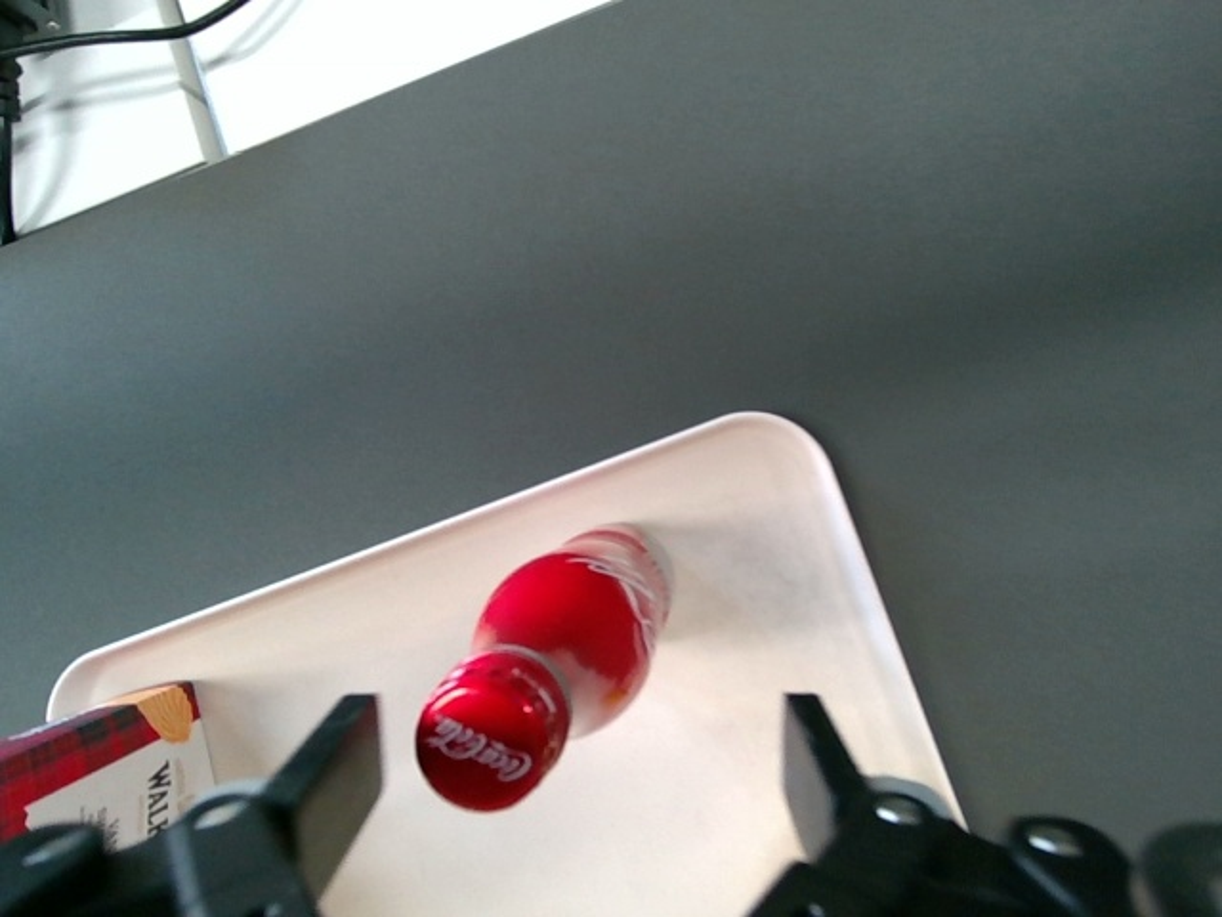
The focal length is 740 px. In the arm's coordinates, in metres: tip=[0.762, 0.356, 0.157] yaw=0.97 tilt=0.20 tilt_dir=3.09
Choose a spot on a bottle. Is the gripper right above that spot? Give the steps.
Bottle: at (556, 660)
Spot straight below the gripper: (573, 712)
Offset right in the picture: about -0.006 m
Offset up in the picture: about 0.008 m
Picture right, in the arm's axes = (cos(yaw), sin(yaw)) = (cos(0.97), sin(0.97)) = (0.565, 0.825)
Picture up, in the arm's axes = (-sin(yaw), cos(yaw)) = (-0.825, 0.565)
Move = offset right * picture right + offset up * picture up = -0.006 * (0.565, 0.825) + 0.008 * (-0.825, 0.565) = (-0.010, 0.000) m
Target = tip + move = (0.762, 0.356) + (-0.010, 0.000) = (0.752, 0.356) m
Distance to move = sqrt((-0.010)^2 + 0.000^2) = 0.010 m
Lined up (within 0.02 m)? 0.010 < 0.02, so yes
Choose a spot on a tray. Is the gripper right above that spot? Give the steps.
Tray: at (764, 575)
Spot straight below the gripper: (573, 712)
Offset right in the picture: about 0.053 m
Offset up in the picture: about 0.010 m
Picture right, in the arm's axes = (cos(yaw), sin(yaw)) = (cos(0.97), sin(0.97)) = (0.565, 0.825)
Picture up, in the arm's axes = (-sin(yaw), cos(yaw)) = (-0.825, 0.565)
Move = offset right * picture right + offset up * picture up = 0.053 * (0.565, 0.825) + 0.010 * (-0.825, 0.565) = (0.022, 0.049) m
Target = tip + move = (0.762, 0.356) + (0.022, 0.049) = (0.784, 0.405) m
Distance to move = sqrt(0.022^2 + 0.049^2) = 0.054 m
Lined up (within 0.02 m)? 0.054 >= 0.02, so no
